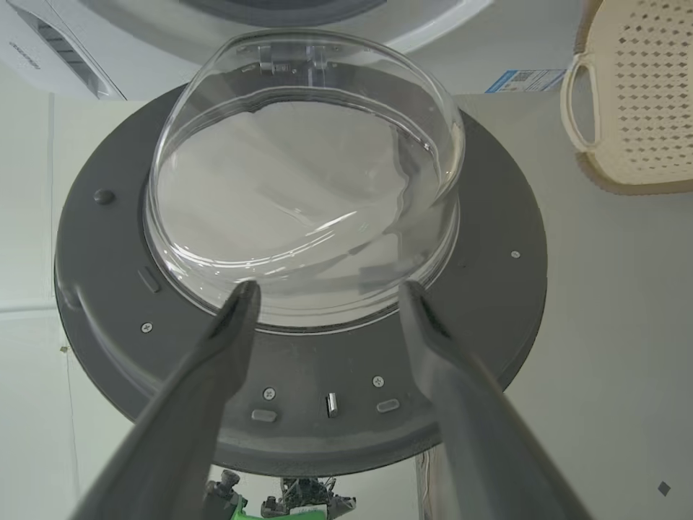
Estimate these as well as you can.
Prompt: camera to pixel column 631, row 214 distance pls
I need it in centimeters. A rough figure will do.
Response: Looks like 53 centimetres.

Prompt: does the camera sit more than 70 centimetres from pixel column 689, row 67
Response: Nope.

Prompt: Straight-line distance, pixel column 631, row 214 to pixel column 668, row 365? I need it in centimeters. A rough figure will do.
Response: Looks like 21 centimetres.

Prompt: Tell me if pixel column 682, row 219 is beyond 110 centimetres from the camera.
Response: Nope.

Prompt: Tell me the distance between the camera and pixel column 668, row 365. I need it in centimeters. A rough figure will do.
Response: The camera is 46 centimetres from pixel column 668, row 365.

Prompt: Find the distance between pixel column 632, row 383 and the camera. I need it in centimeters. A rough figure will do.
Response: Approximately 51 centimetres.

